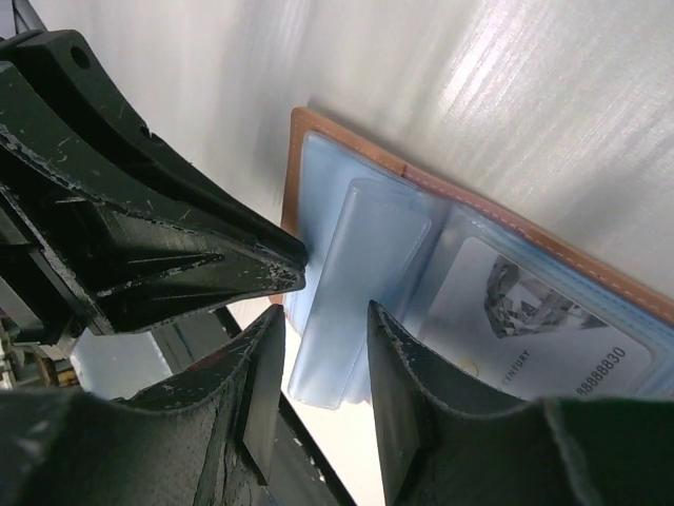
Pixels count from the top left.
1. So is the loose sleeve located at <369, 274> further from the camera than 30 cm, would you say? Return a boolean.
False
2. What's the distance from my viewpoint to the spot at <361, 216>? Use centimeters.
~14.2 cm
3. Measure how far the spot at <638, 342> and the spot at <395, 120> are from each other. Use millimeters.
~95 mm
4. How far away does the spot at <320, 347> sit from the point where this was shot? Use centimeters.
~16.6 cm
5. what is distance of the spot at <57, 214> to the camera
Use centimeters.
~13.4 cm
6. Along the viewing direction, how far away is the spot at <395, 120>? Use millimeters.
~141 mm
